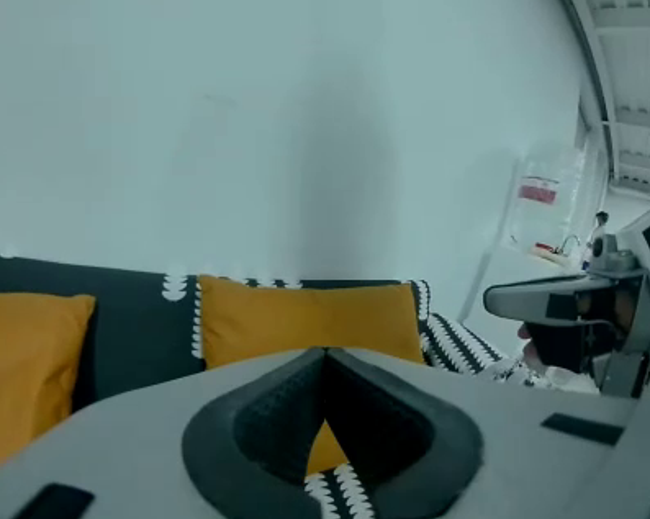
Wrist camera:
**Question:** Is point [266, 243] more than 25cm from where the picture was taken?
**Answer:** Yes.

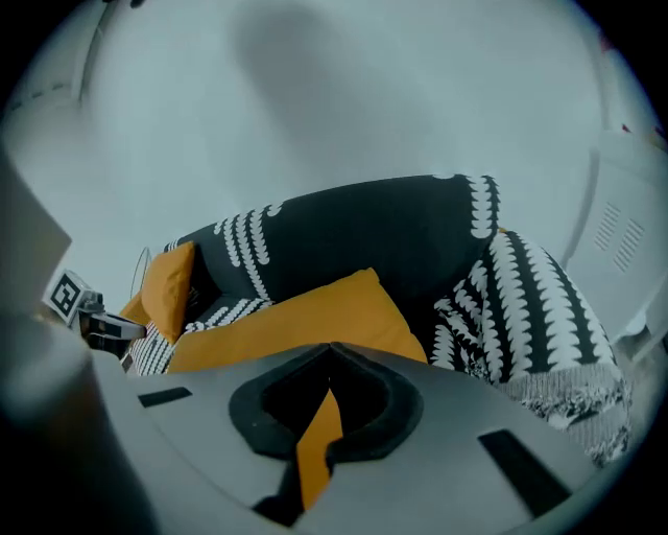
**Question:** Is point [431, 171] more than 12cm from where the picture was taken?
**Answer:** Yes.

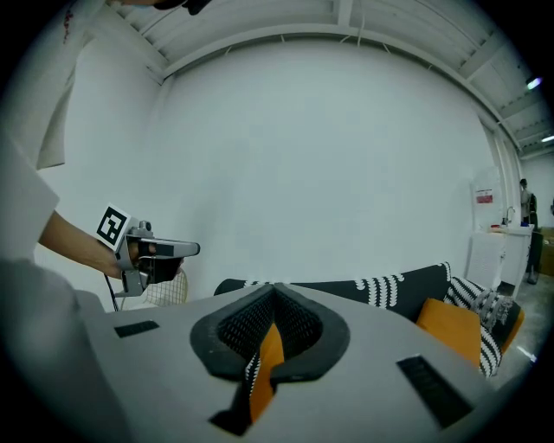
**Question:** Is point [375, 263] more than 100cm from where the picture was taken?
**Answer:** No.

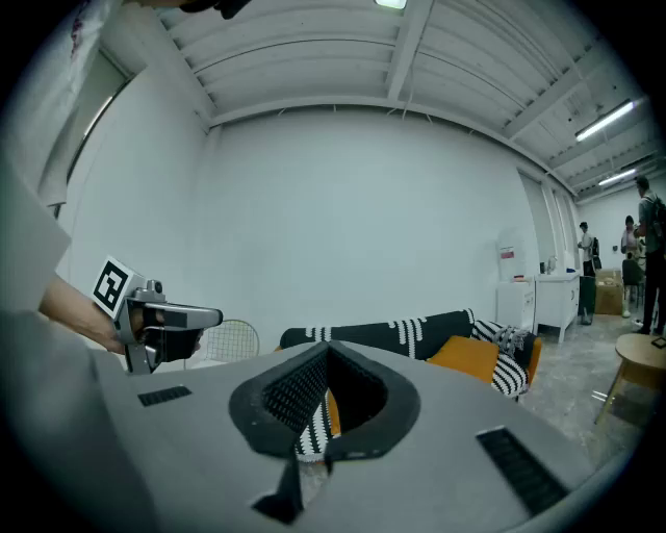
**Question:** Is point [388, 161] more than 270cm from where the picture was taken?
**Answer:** No.

